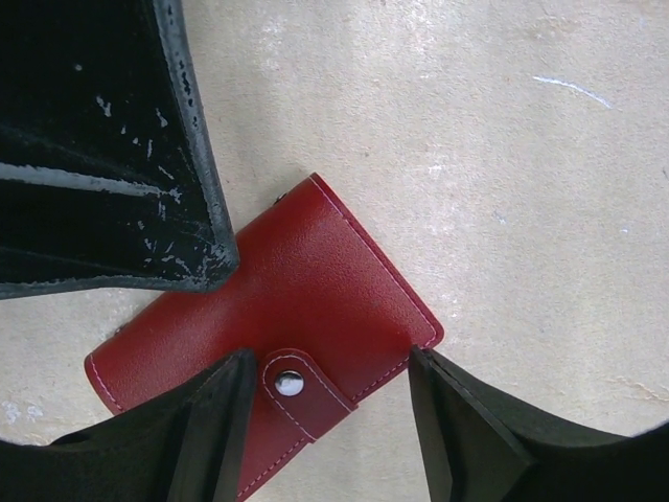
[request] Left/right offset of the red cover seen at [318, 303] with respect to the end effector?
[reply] left: 4 mm
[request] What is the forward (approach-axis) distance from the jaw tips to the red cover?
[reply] approximately 18 mm
